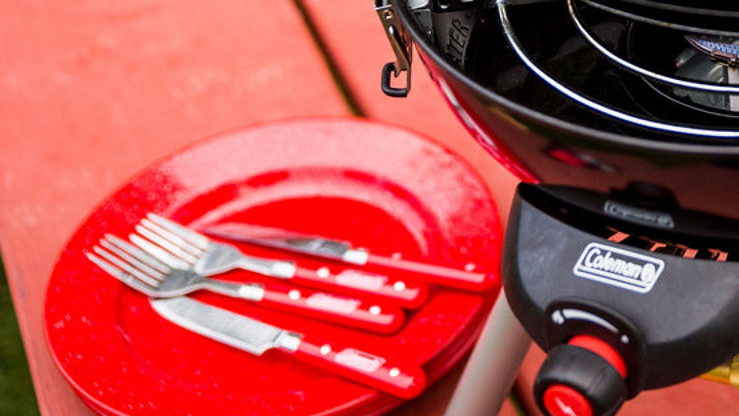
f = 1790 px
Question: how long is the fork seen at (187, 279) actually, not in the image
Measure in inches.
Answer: That's around 7.3 in.

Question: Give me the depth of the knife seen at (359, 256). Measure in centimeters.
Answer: Roughly 103.0 cm.

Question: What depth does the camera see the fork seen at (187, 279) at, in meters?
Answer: It's roughly 1.035 m from the lens.

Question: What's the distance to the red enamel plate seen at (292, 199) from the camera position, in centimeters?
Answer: Depth: 109.9 cm.

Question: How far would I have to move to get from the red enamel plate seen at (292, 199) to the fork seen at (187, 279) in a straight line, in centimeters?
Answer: That's roughly 9.1 cm.

